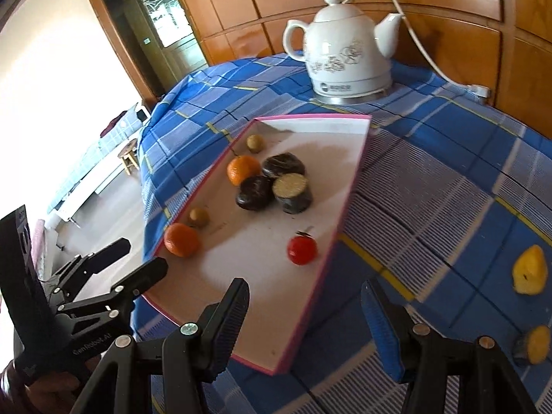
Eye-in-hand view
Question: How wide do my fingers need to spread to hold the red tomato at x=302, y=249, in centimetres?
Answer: about 2.7 centimetres

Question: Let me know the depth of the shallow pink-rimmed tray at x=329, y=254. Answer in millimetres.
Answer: about 183 millimetres

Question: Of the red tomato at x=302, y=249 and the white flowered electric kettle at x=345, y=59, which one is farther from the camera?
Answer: the white flowered electric kettle

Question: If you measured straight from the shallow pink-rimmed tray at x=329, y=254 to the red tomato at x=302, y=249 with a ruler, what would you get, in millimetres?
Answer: about 25 millimetres

